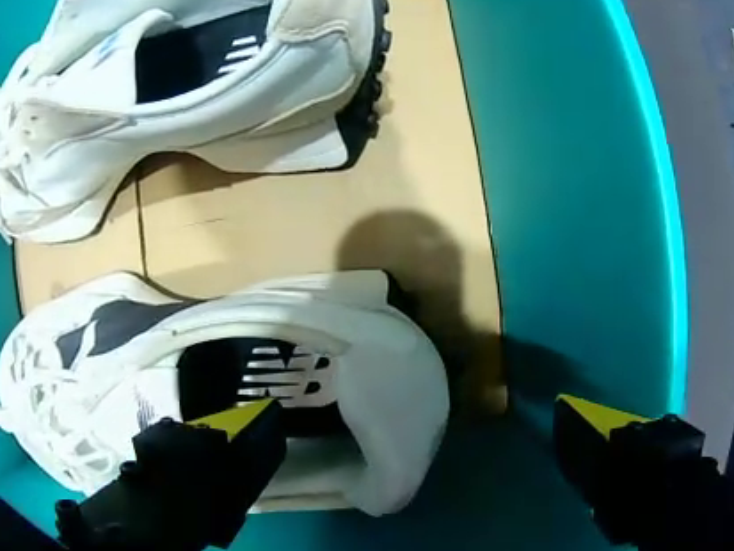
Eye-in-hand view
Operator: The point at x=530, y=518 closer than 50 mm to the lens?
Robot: No.
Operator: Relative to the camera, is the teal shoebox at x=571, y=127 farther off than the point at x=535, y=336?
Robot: No.
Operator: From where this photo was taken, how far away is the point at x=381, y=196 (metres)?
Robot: 0.204 m.
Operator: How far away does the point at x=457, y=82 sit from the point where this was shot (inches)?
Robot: 7.9 in.
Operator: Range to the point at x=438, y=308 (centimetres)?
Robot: 20.7 cm.
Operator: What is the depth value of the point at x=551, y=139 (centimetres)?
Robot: 12.2 cm.
